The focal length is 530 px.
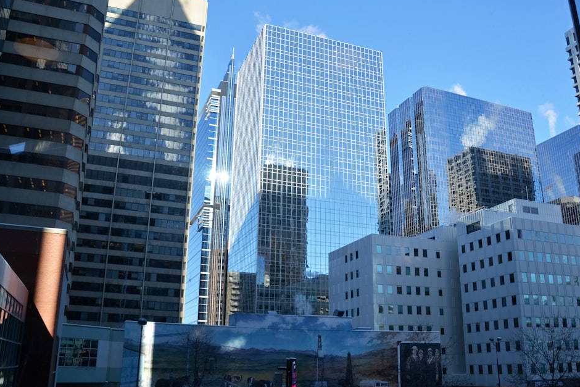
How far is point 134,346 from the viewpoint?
65.0m

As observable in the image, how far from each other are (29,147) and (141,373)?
3771 cm

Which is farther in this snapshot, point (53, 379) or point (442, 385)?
point (442, 385)

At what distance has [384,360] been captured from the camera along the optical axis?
245 feet

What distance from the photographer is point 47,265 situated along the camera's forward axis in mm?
36785

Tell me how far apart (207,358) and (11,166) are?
3974 centimetres

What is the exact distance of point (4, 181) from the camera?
77.0 m

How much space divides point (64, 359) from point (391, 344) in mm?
43447

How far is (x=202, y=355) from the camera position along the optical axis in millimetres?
67383

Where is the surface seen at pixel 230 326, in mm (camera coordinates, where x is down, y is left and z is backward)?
(17315, 7749, -70131)

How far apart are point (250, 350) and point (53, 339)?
1452 inches

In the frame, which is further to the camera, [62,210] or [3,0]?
[62,210]

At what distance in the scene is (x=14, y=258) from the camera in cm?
3599

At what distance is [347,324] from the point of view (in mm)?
76539

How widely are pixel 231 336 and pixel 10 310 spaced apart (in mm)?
43371

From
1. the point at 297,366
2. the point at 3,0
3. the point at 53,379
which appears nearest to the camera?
the point at 53,379

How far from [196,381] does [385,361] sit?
26.3 meters

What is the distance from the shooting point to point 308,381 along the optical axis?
70.5 metres

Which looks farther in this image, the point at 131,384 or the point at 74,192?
the point at 74,192

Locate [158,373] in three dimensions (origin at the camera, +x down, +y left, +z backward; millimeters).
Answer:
(21673, 15804, -65167)

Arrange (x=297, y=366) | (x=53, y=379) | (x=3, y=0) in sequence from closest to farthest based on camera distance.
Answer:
(x=53, y=379) → (x=3, y=0) → (x=297, y=366)

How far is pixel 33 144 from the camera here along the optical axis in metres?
79.2

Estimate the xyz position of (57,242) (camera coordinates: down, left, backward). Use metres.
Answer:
(3.42, 16.10, -37.57)
